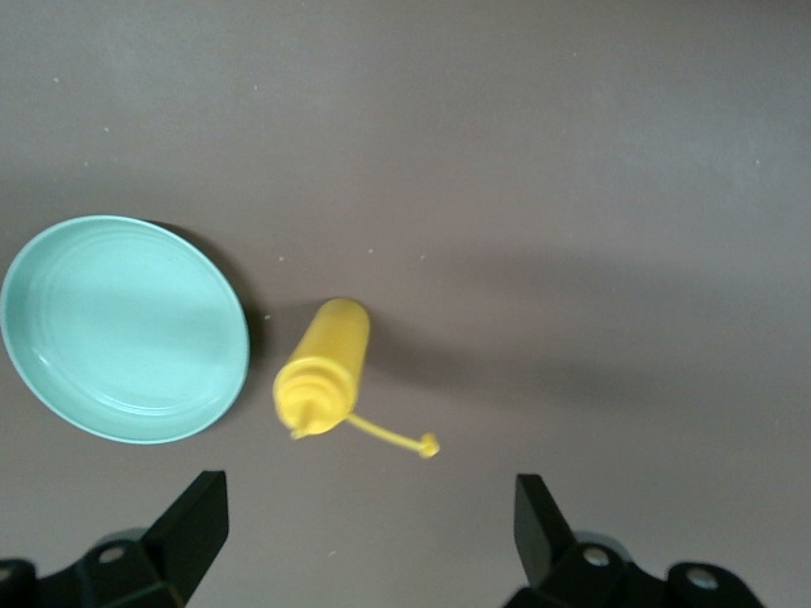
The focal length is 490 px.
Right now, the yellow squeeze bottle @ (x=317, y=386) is 12.1 cm from the gripper tips.
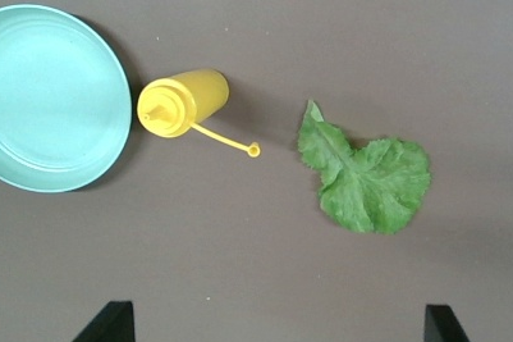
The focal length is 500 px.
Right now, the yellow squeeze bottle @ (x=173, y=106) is 25.6 cm from the gripper tips.
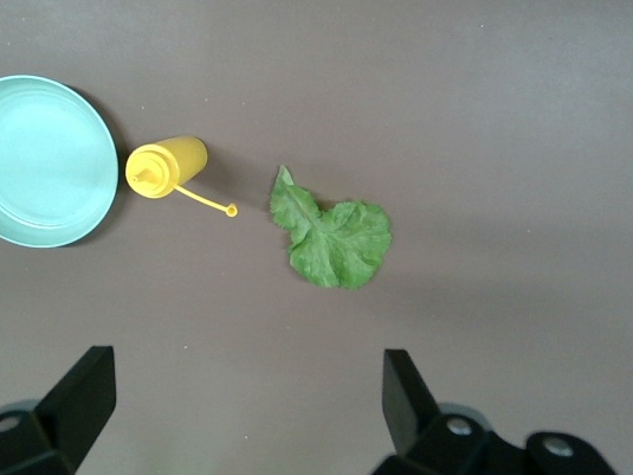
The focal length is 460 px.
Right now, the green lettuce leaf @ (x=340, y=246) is 38.8 cm from the gripper tips.
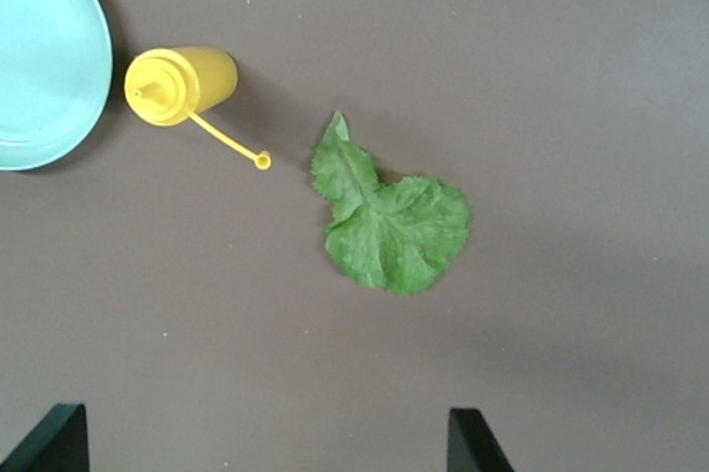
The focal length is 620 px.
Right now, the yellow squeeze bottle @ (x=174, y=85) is 25.3 cm from the gripper tips.
